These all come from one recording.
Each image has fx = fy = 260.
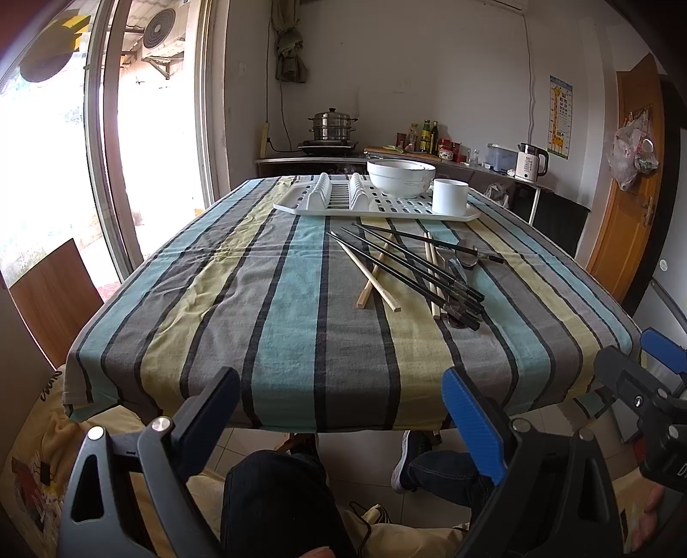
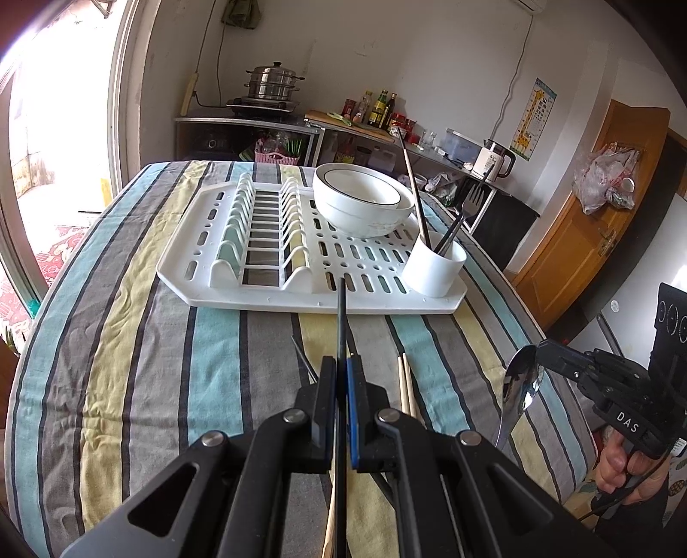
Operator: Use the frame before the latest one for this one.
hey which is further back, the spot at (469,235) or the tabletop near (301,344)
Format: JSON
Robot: {"estimate": "spot at (469,235)"}
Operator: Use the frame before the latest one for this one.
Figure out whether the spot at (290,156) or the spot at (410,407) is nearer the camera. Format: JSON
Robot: {"estimate": "spot at (410,407)"}
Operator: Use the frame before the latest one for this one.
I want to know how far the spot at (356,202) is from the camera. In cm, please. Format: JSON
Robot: {"estimate_cm": 43}
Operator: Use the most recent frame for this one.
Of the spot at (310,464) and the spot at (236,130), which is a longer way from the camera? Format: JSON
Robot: {"estimate": "spot at (236,130)"}
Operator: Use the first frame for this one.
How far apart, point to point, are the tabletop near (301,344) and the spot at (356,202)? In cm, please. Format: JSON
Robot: {"estimate_cm": 31}
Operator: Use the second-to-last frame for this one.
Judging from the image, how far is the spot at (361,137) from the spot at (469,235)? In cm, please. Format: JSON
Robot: {"estimate_cm": 159}
